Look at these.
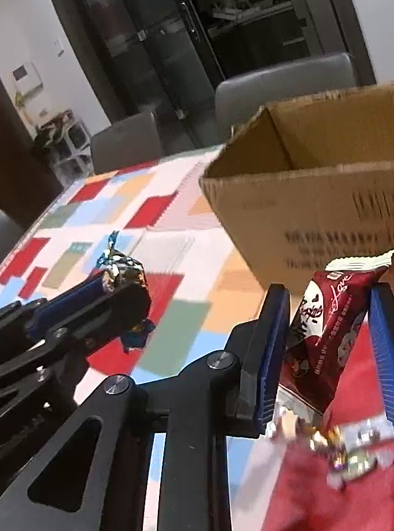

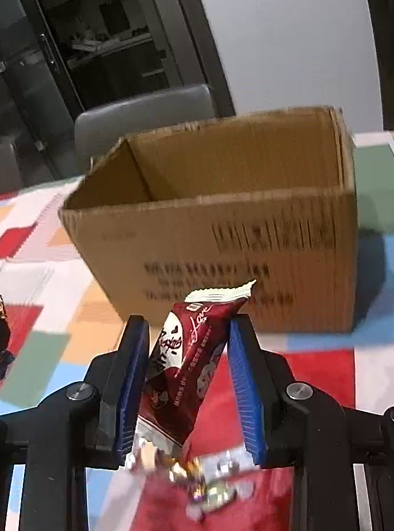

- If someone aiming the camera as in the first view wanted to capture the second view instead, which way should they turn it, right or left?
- right
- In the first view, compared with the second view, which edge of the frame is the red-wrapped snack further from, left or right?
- left
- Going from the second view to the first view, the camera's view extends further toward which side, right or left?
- left
